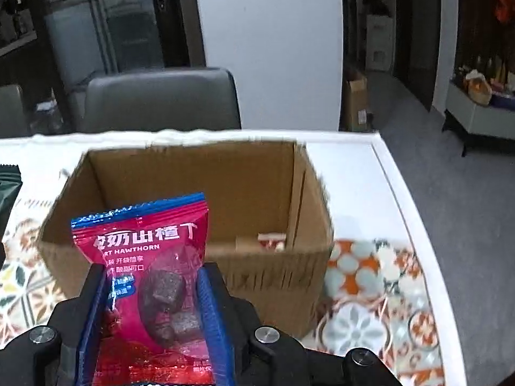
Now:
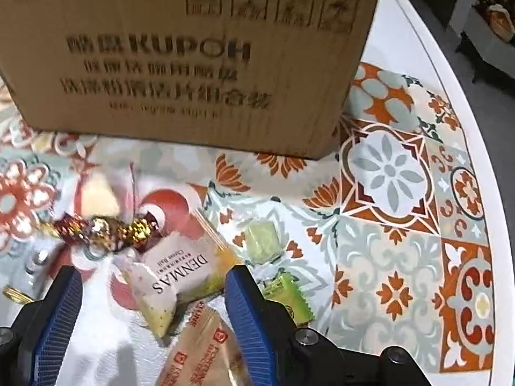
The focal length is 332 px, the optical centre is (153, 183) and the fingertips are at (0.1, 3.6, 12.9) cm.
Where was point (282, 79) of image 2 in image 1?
[268, 311]
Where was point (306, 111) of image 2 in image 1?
[286, 320]
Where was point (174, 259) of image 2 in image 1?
out of view
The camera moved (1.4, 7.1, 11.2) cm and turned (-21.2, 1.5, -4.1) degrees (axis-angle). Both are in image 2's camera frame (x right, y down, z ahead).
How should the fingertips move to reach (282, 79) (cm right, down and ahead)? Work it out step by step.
Same point in image 1: (268, 311)
Lens distortion: too large to triangulate
Depth by eye ≈ 16.3 cm
Right of the camera ≈ 7.0 cm
Down from the camera ≈ -5.6 cm
Offset = (right, down, depth) - fingertips = (7.0, -5.6, 16.3) - (0.1, 3.6, 12.9) = (6.9, -9.2, 3.4) cm
Would the fingertips close on that exact spot? no
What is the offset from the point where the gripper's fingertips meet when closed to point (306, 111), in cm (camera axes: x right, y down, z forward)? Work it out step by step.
Same point in image 1: (286, 320)
Lens distortion: too large to triangulate
Depth by eye ≈ 17.9 cm
Right of the camera ≈ 9.1 cm
Down from the camera ≈ -4.3 cm
Offset = (right, down, depth) - fingertips = (9.1, -4.3, 17.9) - (0.1, 3.6, 12.9) = (9.0, -7.9, 5.0) cm
Would the fingertips close on that exact spot? no
